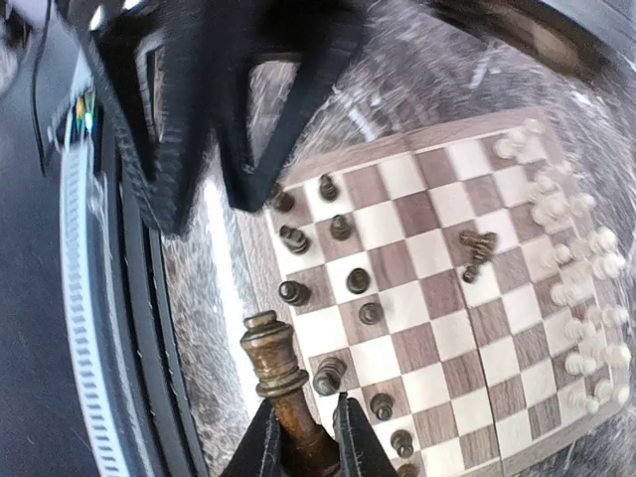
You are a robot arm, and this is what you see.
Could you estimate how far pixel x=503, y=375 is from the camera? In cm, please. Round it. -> About 21 cm.
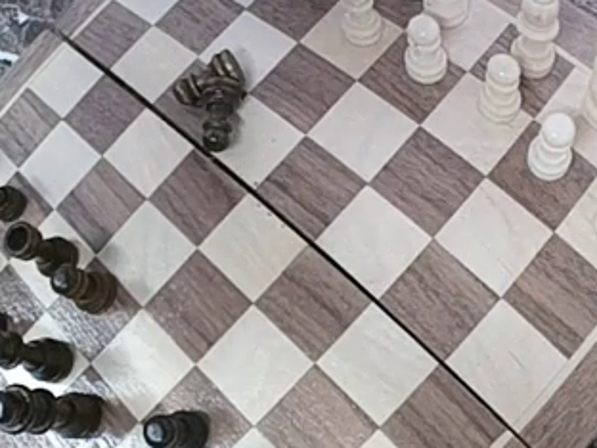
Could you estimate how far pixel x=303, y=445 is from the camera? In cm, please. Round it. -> About 21 cm.
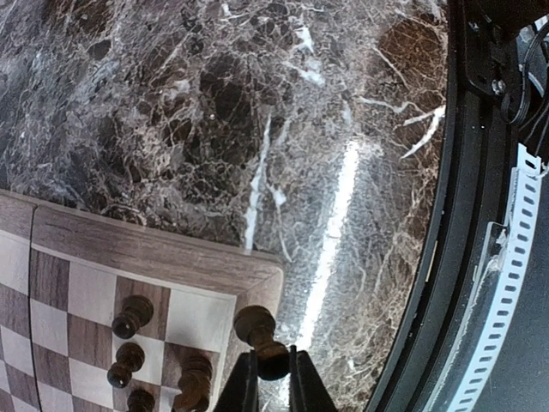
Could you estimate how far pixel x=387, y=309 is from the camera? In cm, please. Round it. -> About 17 cm.
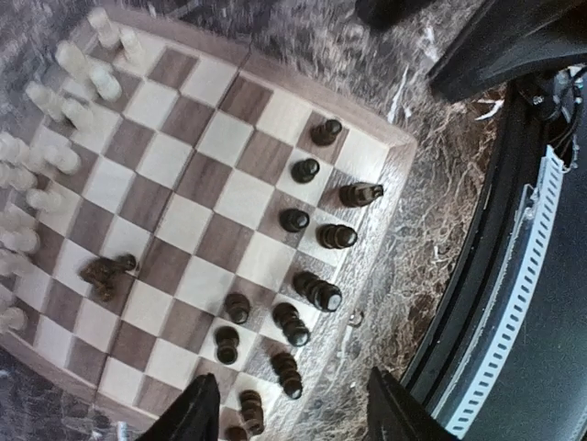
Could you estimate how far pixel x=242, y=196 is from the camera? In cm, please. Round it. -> About 20 cm.
